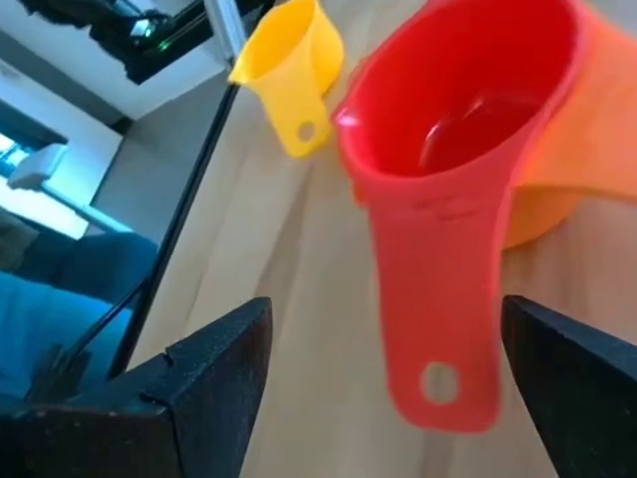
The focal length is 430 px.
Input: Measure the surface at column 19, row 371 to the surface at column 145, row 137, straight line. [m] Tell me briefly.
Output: roughly 2.93 metres
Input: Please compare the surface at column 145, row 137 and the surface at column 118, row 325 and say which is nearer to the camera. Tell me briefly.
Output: That's the surface at column 118, row 325.
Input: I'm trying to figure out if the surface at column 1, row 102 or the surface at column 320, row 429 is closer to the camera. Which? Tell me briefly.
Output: The closer one is the surface at column 320, row 429.
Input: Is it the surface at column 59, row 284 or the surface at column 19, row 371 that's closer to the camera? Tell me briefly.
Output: The surface at column 19, row 371, by the look of it.
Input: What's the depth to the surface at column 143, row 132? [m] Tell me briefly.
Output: It's roughly 3.32 metres from the lens.
